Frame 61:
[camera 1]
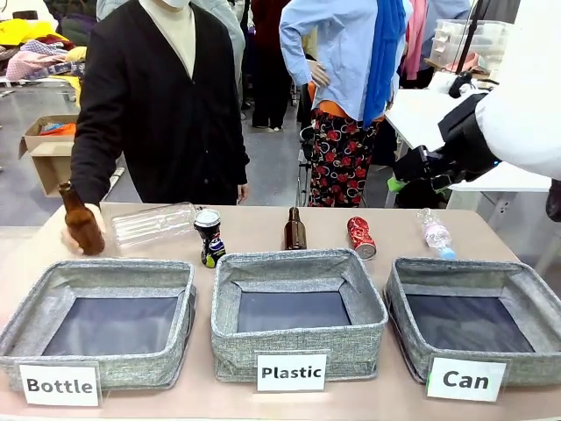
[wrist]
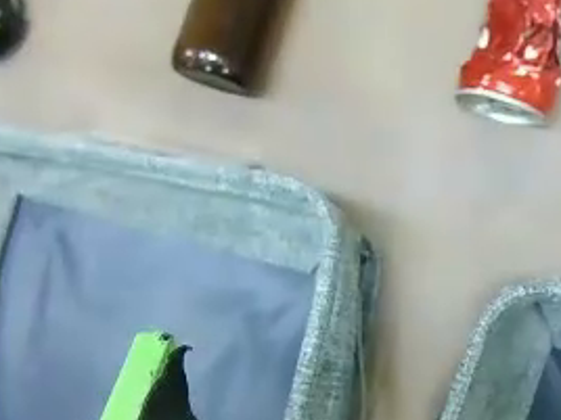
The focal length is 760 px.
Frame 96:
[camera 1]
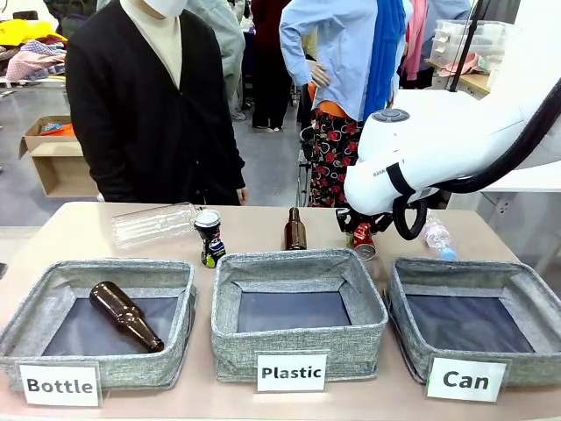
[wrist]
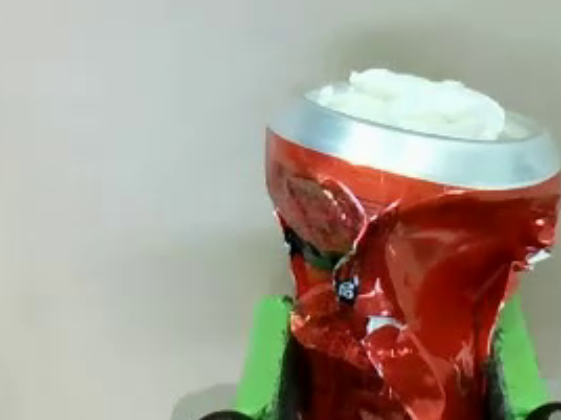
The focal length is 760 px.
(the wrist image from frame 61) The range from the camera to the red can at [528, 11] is 0.372 metres.
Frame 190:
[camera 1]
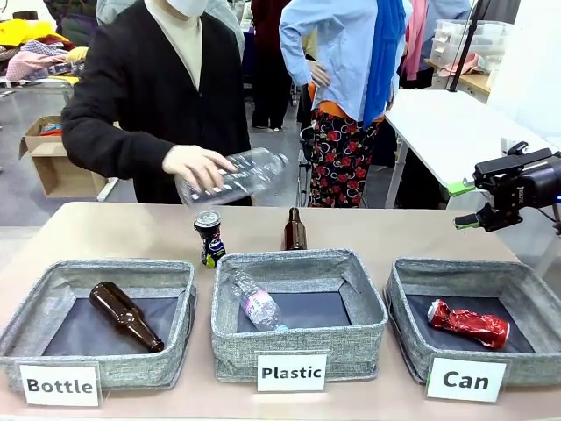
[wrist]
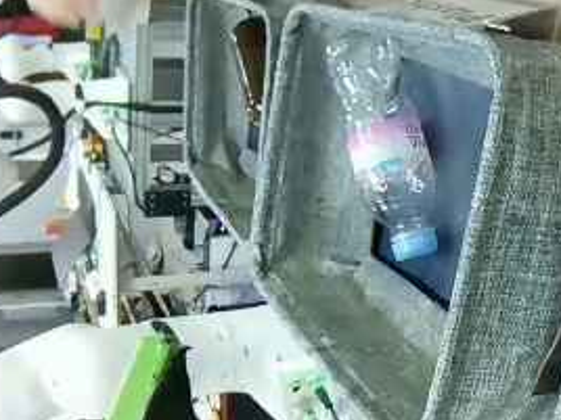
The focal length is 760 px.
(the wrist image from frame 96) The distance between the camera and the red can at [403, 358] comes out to 0.127 metres.
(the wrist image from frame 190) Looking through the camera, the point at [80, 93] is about 2.381 metres away.
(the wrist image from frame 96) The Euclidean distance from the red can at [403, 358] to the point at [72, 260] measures 0.113 metres.
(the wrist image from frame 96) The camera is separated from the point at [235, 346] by 0.209 metres.
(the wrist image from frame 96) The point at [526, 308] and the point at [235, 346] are 0.080 metres apart.
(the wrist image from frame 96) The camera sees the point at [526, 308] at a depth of 0.198 metres.
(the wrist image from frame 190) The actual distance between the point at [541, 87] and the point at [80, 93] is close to 2.220 metres.
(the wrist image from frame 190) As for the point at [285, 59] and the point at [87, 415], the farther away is the point at [87, 415].
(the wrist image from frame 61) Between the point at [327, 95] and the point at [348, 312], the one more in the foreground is the point at [348, 312].
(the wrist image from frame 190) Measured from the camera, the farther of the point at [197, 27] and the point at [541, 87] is the point at [197, 27].
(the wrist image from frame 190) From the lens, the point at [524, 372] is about 0.356 metres away.
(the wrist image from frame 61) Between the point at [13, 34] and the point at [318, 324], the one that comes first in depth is the point at [318, 324].
